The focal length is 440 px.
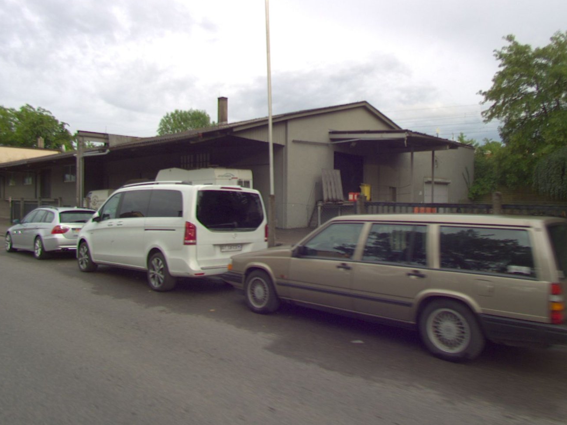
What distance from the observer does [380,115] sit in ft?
83.0

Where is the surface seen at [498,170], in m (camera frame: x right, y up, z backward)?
(17.48, 3.33, -34.41)

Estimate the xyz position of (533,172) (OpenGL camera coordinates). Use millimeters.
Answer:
(19123, 2968, -32221)

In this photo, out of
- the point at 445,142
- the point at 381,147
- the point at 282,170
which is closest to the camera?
the point at 282,170

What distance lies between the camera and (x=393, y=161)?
26835mm

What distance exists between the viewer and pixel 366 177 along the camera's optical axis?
2498cm

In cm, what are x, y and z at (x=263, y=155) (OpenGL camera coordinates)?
(-96, 275, -2132)

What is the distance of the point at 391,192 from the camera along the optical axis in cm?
2719

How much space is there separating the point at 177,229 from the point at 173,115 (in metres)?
48.1

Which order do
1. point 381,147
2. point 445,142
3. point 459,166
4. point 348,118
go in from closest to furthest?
point 445,142, point 348,118, point 381,147, point 459,166

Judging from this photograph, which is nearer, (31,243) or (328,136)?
(31,243)

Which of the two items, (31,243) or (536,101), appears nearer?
(31,243)

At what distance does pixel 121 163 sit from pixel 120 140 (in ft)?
33.6

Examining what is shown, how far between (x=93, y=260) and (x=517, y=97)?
35778mm

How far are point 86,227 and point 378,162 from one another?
745 inches

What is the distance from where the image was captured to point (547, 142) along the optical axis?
1233 inches

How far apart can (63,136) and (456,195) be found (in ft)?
184

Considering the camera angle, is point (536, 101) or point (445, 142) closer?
point (445, 142)

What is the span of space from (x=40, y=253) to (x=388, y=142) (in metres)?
18.2

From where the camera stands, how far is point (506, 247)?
13.1 feet

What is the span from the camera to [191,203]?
7212mm

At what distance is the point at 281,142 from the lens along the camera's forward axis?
20086 millimetres

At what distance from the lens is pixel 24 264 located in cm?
1142
